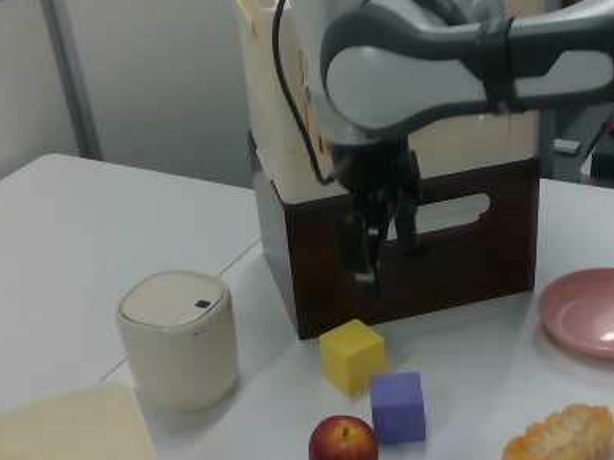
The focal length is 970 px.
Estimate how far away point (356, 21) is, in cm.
70.5
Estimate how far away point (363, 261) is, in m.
0.908
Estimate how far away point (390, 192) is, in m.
0.943
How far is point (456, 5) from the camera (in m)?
0.741
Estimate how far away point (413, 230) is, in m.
1.012
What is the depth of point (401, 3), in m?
0.721
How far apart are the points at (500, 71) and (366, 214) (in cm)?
27.1
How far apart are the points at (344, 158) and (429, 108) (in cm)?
19.3
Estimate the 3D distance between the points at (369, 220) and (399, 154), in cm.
7.1
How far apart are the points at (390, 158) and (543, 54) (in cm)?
25.6
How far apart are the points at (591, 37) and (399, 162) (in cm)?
28.7
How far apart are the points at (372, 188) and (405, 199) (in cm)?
7.4
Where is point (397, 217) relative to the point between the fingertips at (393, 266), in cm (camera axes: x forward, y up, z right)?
1.4, 5.2, 0.6
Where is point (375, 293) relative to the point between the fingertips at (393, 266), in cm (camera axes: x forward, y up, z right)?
-4.6, -2.7, -2.1
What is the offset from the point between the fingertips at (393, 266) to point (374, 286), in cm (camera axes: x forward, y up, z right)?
-5.0, -2.1, -2.2
